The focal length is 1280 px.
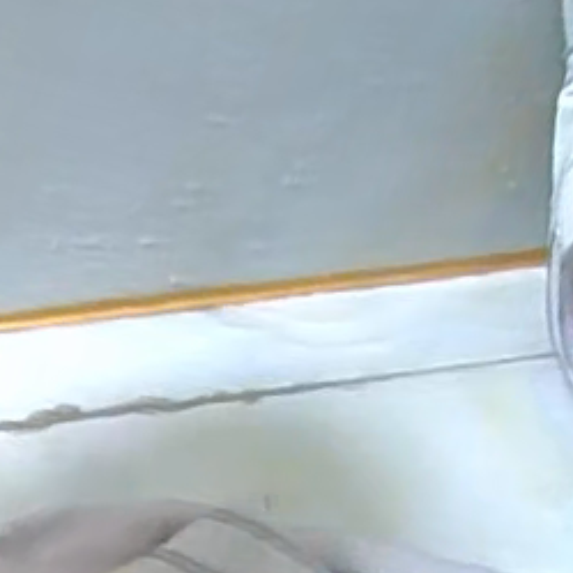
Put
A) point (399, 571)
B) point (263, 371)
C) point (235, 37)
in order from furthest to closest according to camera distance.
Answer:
1. point (263, 371)
2. point (235, 37)
3. point (399, 571)

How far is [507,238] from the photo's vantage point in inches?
19.56

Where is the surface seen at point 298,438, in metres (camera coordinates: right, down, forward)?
(0.004, 0.053, 0.452)

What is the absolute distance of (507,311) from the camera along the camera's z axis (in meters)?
0.490

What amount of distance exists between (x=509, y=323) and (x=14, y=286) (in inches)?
7.29

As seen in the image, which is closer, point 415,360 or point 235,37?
point 235,37

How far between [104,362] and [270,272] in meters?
0.073

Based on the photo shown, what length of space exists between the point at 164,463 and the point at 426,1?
0.181m

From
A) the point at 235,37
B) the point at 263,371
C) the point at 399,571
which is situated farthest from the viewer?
the point at 263,371

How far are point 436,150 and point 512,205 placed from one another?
42 millimetres

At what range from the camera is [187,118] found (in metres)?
0.437

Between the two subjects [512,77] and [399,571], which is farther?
[512,77]

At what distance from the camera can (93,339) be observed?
1.566ft

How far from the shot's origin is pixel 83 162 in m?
0.443

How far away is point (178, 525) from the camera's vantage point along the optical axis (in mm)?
376

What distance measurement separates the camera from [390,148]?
1.514ft

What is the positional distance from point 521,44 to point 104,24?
0.142m

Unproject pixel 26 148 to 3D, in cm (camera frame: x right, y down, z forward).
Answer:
(-8.8, -4.7, 43.5)

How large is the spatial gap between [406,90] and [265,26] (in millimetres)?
59

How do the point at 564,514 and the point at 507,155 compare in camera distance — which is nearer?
the point at 564,514

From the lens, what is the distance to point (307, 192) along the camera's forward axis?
470mm

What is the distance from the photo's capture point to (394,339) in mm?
480

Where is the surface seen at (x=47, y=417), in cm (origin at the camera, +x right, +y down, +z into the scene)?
(-8.4, 4.6, 45.2)
